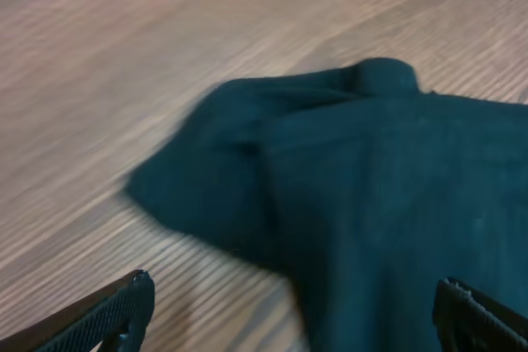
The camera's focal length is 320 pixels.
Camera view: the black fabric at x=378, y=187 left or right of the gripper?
Right, I think.
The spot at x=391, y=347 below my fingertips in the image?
Yes.
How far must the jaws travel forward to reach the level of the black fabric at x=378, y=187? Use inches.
Still 2.3 inches.
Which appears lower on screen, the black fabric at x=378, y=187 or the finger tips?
In the shot, the finger tips appear lower than the black fabric at x=378, y=187.
